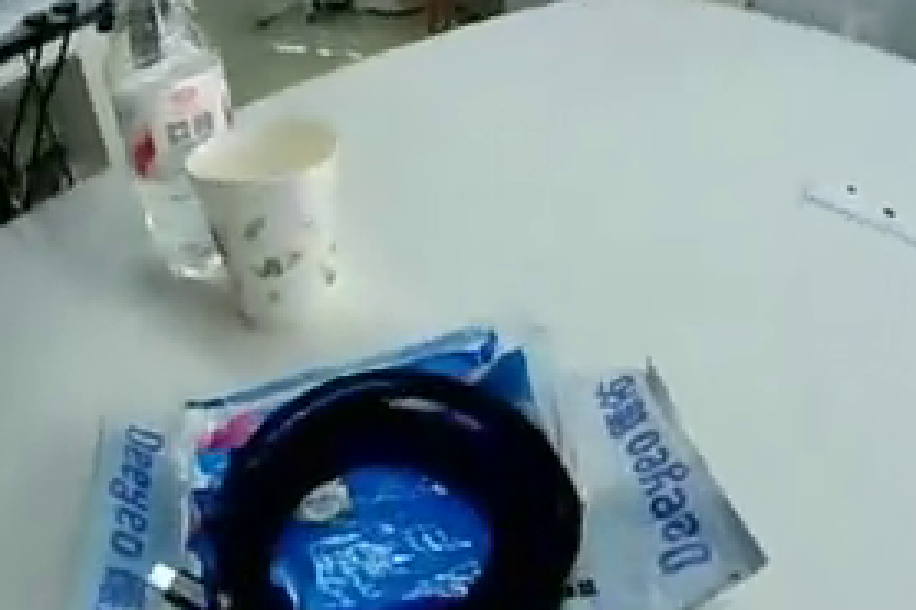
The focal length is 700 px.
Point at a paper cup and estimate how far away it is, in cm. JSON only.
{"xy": [281, 232], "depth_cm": 28.4}
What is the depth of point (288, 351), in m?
0.313
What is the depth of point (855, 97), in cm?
52.4
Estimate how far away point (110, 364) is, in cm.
32.6
